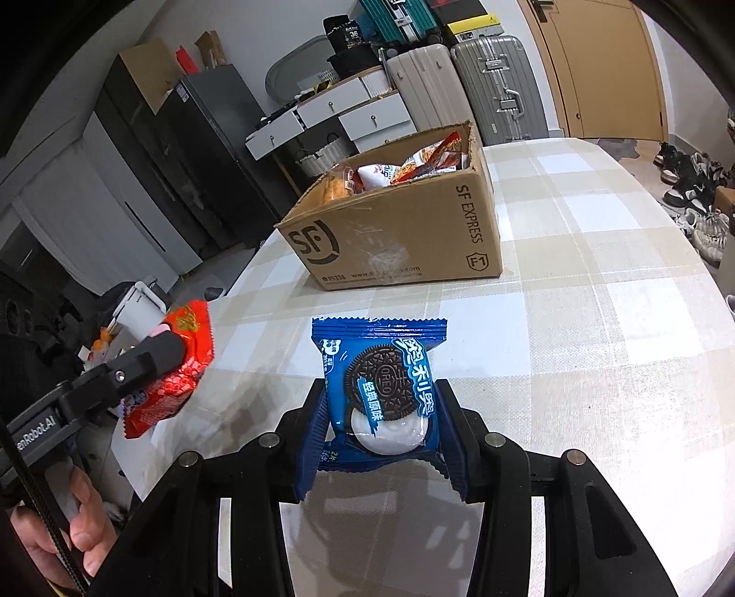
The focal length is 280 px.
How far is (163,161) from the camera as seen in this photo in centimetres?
167.9

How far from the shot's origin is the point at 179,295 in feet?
8.413

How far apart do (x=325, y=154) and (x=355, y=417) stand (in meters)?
1.847

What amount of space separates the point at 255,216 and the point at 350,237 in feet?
7.043

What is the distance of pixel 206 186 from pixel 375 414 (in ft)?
8.393

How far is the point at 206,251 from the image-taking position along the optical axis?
259.4cm

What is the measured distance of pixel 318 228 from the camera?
0.866ft

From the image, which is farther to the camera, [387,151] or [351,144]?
[351,144]

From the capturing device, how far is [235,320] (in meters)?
0.413

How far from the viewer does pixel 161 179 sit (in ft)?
6.048

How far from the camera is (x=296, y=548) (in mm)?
155

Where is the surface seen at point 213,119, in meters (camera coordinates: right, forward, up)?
(-1.190, 1.362, 1.415)

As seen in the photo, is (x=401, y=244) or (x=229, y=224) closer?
(x=401, y=244)

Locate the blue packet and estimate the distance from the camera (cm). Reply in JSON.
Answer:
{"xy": [381, 395], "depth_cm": 10.7}

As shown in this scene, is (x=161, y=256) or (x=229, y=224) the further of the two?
(x=161, y=256)

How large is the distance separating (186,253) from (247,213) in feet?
4.253

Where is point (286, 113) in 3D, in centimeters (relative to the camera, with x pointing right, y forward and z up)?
(-57.4, 131.4, 124.5)

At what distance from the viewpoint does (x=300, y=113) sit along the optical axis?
1316mm
